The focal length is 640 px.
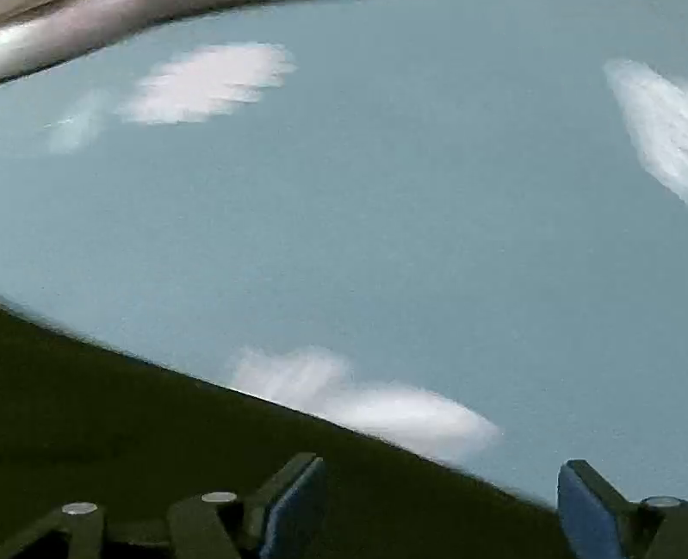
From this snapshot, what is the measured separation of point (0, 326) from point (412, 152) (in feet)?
0.85

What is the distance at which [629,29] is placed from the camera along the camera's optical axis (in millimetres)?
425

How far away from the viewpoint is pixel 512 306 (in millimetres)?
264

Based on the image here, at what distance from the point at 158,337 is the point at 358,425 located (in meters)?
0.12

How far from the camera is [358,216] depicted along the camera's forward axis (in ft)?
1.09

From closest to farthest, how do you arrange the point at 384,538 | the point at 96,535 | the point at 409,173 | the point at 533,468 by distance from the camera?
the point at 96,535, the point at 384,538, the point at 533,468, the point at 409,173

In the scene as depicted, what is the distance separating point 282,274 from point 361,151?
10.4 cm

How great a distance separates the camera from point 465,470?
216mm

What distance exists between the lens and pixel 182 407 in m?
0.25

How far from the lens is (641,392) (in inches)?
8.59

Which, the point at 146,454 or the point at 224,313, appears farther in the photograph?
the point at 224,313

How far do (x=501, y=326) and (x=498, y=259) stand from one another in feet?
0.13

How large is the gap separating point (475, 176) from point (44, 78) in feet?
1.91

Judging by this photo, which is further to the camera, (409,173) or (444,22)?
(444,22)

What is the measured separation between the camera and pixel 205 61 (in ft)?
1.81

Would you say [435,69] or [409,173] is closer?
[409,173]

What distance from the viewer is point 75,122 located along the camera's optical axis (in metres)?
0.54

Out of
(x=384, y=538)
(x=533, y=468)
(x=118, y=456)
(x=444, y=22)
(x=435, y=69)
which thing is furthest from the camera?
(x=444, y=22)

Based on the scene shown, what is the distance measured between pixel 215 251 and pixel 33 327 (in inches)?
4.44

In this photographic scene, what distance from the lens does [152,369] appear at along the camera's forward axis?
0.28 m

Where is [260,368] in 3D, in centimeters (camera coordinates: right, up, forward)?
(-3.6, -3.7, 27.5)

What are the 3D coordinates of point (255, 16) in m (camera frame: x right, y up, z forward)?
(-0.096, 0.266, 0.615)

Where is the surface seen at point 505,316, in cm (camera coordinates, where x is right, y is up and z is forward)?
(6.7, -1.5, 26.1)
